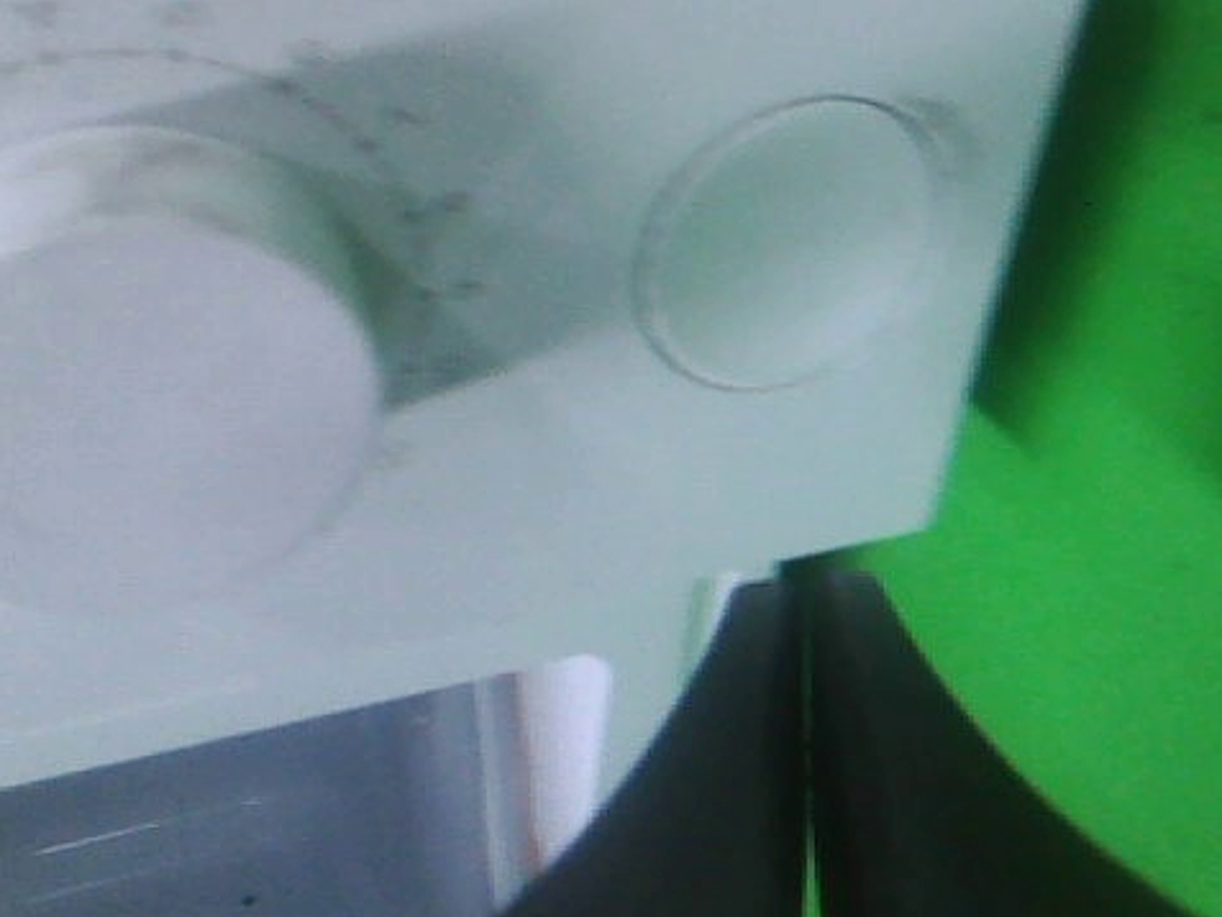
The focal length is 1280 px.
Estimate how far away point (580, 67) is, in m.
0.111
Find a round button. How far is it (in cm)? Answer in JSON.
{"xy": [167, 388], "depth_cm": 9.7}
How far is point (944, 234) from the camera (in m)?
0.138
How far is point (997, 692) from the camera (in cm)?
18.3
